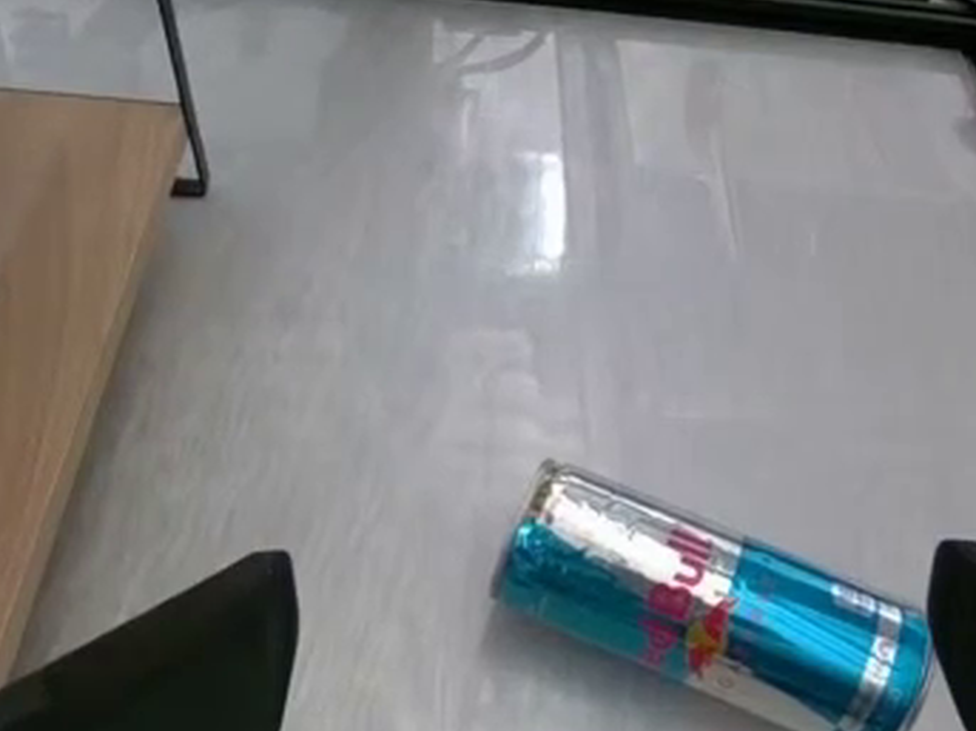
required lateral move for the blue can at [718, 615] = right
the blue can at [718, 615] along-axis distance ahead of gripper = 155 millimeters
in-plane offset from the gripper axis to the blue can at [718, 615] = 51 millimeters right; 95 millimeters down
